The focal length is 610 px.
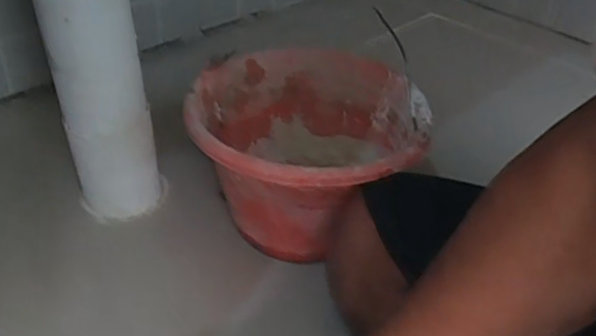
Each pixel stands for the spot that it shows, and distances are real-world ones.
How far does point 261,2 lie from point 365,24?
207 millimetres

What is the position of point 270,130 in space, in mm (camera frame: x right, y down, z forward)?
(-34, -45, 733)

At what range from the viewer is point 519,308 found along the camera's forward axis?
35.3 centimetres

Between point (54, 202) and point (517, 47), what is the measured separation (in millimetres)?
819

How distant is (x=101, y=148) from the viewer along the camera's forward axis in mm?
654

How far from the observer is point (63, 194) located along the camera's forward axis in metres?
0.960

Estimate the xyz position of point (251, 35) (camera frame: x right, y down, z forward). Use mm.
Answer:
(-87, -246, 1128)

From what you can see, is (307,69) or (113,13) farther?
(307,69)

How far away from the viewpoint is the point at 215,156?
0.556 meters

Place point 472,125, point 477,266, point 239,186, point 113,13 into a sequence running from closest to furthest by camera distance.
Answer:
point 477,266 → point 113,13 → point 239,186 → point 472,125

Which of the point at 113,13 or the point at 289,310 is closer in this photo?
the point at 113,13

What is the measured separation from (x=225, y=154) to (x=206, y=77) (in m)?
0.136

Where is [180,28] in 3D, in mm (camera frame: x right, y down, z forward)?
(-199, -236, 1020)

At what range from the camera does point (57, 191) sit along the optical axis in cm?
95.5

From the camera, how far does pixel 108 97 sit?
62.1 cm

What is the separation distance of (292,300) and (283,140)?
0.200 metres

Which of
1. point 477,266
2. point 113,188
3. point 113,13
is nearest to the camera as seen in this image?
point 477,266

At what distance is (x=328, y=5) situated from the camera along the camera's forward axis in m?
1.250

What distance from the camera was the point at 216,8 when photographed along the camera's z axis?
41.71 inches

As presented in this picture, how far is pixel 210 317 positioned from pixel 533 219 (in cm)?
38.4

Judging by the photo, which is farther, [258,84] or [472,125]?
[472,125]

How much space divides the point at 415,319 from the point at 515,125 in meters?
0.636

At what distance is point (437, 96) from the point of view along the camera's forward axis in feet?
3.061
